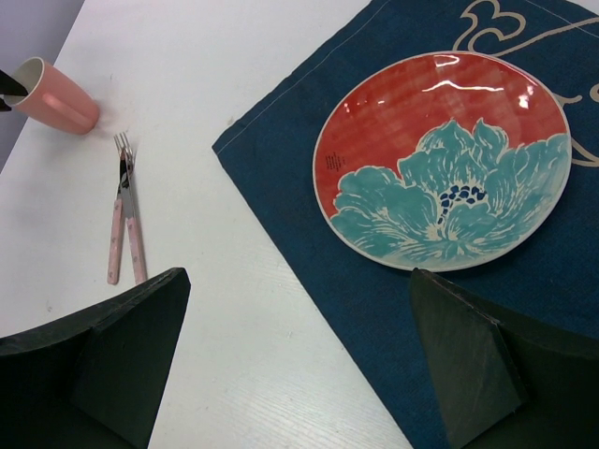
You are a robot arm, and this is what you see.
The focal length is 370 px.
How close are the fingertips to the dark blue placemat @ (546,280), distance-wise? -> 23.5cm, roughly.
